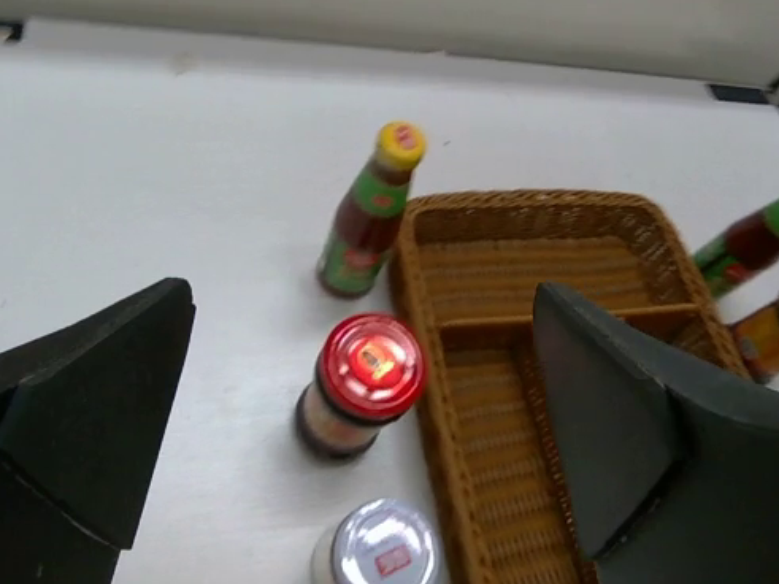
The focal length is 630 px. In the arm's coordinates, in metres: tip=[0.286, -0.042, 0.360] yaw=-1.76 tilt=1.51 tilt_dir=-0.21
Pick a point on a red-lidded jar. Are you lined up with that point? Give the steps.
Red-lidded jar: at (370, 365)
Where the gripper would land, going straight down: (235, 539)
Offset right in the picture ~ 0.058 m
Offset up in the picture ~ 0.077 m
Picture right, in the arm's axes = (cos(yaw), sin(yaw)) = (cos(-1.76), sin(-1.76)) = (-0.188, -0.982)
Picture up, in the arm's axes = (-sin(yaw), cos(yaw)) = (0.982, -0.188)
Move = offset right * picture right + offset up * picture up = 0.058 * (-0.188, -0.982) + 0.077 * (0.982, -0.188) = (0.065, -0.071) m
New position = tip + move = (0.286, -0.042) + (0.065, -0.071) = (0.351, -0.113) m
Length of the move = sqrt(0.065**2 + (-0.071)**2) = 0.096 m
Lined up (within 0.02 m)? 0.096 >= 0.02, so no
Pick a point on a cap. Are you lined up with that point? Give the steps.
Cap: at (384, 556)
Where the gripper would land, going straight down: (235, 539)
Offset right in the picture ~ 0.079 m
Offset up in the picture ~ -0.019 m
Picture right, in the arm's axes = (cos(yaw), sin(yaw)) = (cos(-1.76), sin(-1.76)) = (-0.188, -0.982)
Picture up, in the arm's axes = (-sin(yaw), cos(yaw)) = (0.982, -0.188)
Move = offset right * picture right + offset up * picture up = 0.079 * (-0.188, -0.982) + (-0.019) * (0.982, -0.188) = (-0.034, -0.074) m
New position = tip + move = (0.286, -0.042) + (-0.034, -0.074) = (0.252, -0.116) m
Length of the move = sqrt((-0.034)**2 + (-0.074)**2) = 0.081 m
Lined up (within 0.02 m)? 0.081 >= 0.02, so no
